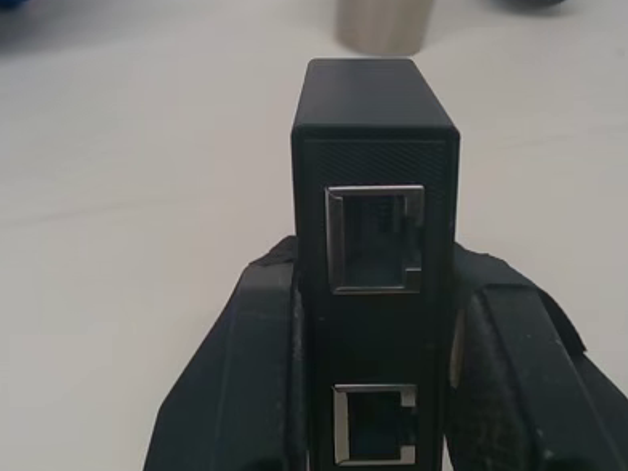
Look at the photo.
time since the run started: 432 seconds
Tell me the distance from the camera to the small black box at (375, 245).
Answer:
7.7 cm
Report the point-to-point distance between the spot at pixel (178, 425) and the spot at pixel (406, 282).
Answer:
3.2 cm
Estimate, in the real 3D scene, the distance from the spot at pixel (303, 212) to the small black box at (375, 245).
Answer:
1.0 cm
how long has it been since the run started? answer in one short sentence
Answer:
it's been 432 seconds since the run started.
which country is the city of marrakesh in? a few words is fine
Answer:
it's in morocco
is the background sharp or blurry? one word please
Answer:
blurry
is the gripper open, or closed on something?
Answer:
closed on something
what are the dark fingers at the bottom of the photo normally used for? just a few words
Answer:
grabbing and holding things
